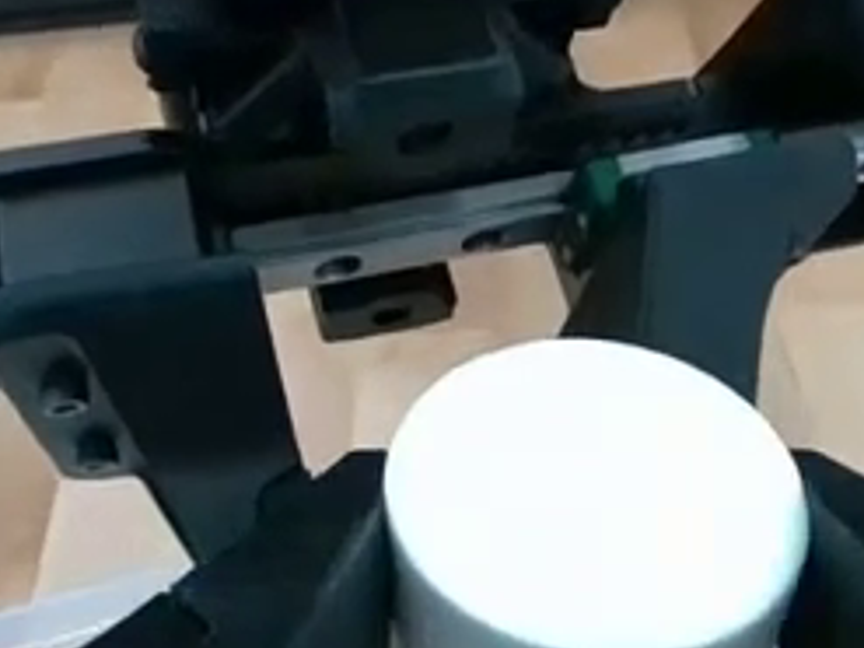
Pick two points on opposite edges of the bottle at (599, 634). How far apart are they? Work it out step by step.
True size: about 3.1 cm
Endpoints: (398, 632), (775, 637)
Size in pixels = sqrt((775 - 398)^2 + (637 - 632)^2) = 377 px
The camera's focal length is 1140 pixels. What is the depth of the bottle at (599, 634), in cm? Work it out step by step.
Depth = focal length * true size / size in pixels = 1140 * 3.1 / 377 = 9.4 cm
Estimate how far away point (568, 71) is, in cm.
14.7
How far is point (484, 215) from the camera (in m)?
0.150
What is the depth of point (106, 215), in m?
0.123
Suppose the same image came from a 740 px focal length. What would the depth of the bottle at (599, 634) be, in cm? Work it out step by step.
Depth = focal length * true size / size in pixels = 740 * 3.1 / 377 = 6.1 cm
